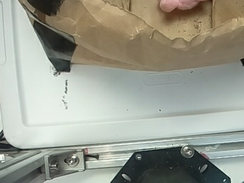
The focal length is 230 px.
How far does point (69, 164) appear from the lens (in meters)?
0.279

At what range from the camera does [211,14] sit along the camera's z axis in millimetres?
283

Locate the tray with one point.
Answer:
(157,39)

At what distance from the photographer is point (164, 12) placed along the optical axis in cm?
29.1

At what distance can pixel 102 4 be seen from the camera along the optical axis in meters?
0.164

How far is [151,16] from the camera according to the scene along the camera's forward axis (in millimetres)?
294

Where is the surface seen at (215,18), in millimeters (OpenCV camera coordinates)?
(114, -90, 279)

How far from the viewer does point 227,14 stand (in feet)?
0.906

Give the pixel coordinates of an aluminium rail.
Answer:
[116,153]

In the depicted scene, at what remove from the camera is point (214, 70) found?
0.281m

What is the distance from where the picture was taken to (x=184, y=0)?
0.890ft
